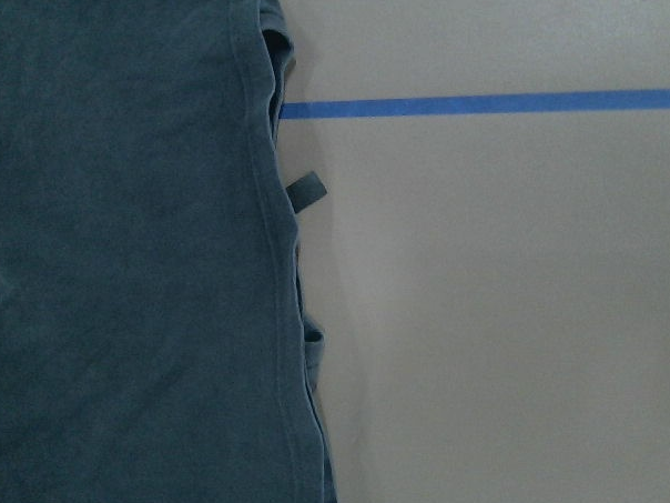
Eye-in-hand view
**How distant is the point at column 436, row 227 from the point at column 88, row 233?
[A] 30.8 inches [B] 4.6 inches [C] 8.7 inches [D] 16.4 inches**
[C] 8.7 inches

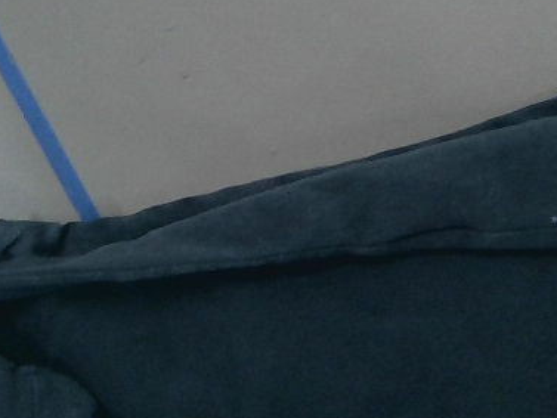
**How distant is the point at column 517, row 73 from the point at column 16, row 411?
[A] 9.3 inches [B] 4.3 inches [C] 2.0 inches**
[A] 9.3 inches

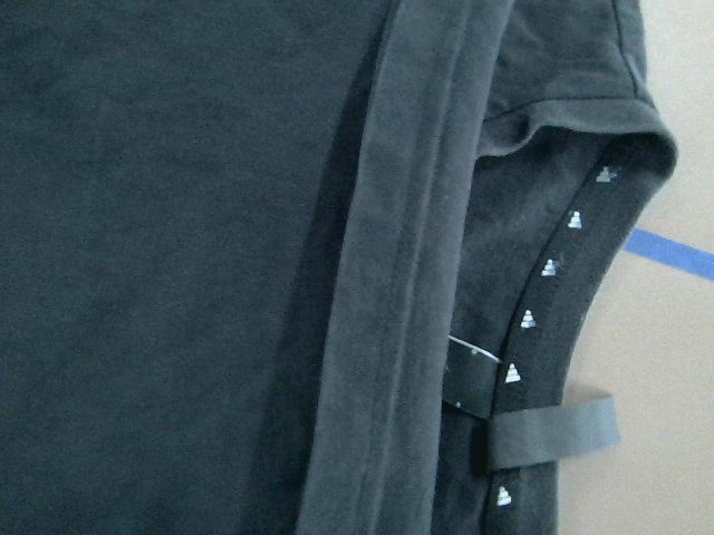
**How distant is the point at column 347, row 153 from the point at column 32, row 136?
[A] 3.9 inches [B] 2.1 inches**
[A] 3.9 inches

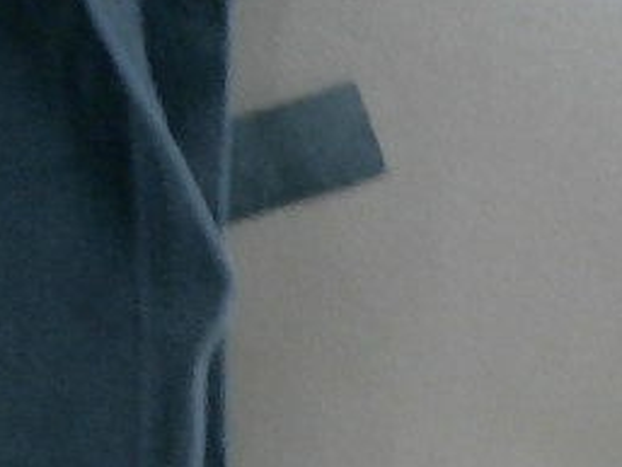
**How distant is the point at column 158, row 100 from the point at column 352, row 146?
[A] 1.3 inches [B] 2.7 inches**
[A] 1.3 inches

